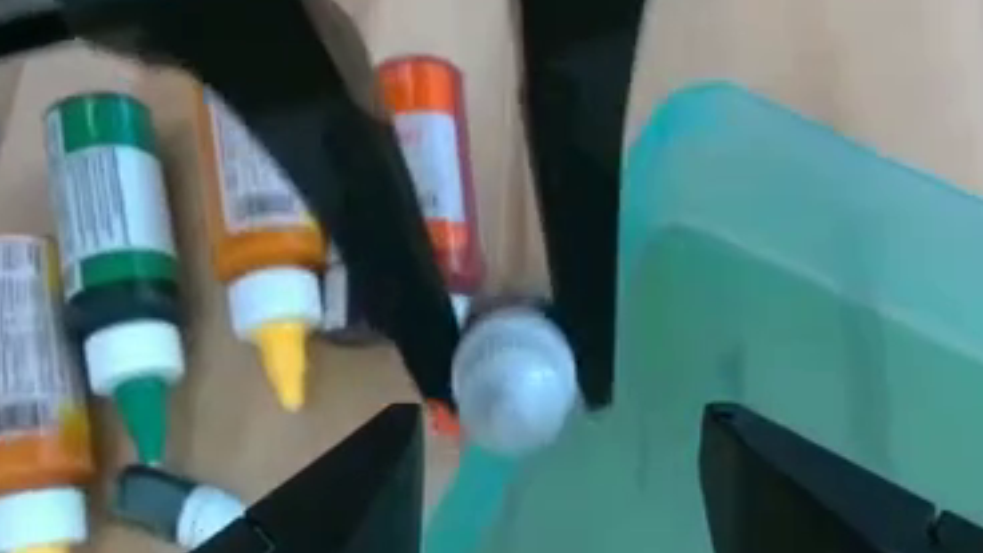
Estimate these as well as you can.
To reach the loose bottles @ x=102, y=228, the hand has to go left.
